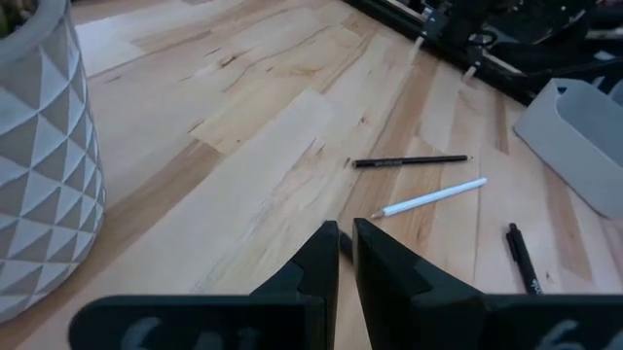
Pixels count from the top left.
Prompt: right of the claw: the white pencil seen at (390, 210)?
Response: yes

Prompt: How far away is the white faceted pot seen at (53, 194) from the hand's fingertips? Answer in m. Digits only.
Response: 0.108

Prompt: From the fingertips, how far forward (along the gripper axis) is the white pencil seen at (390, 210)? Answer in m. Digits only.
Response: 0.146

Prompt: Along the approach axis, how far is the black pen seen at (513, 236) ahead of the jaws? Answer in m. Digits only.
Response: 0.169

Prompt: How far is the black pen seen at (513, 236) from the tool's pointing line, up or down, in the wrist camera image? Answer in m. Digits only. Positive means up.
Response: -0.101

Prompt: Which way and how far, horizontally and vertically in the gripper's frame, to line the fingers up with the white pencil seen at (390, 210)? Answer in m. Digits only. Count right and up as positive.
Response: [0.054, -0.062]

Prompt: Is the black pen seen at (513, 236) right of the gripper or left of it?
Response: right

